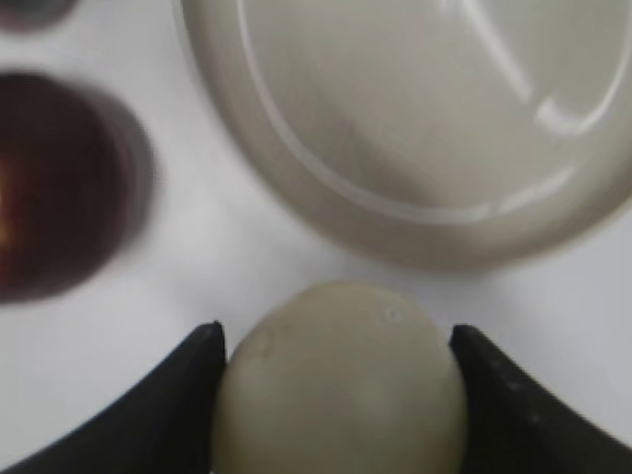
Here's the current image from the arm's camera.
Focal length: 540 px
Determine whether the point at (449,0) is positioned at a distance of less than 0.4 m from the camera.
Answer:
Yep
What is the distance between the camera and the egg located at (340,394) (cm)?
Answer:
~8.9 cm
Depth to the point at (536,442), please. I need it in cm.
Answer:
~7.5 cm
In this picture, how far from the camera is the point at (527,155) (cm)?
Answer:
~23.6 cm
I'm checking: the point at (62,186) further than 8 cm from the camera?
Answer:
Yep
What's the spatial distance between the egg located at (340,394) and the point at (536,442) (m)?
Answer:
~0.030 m
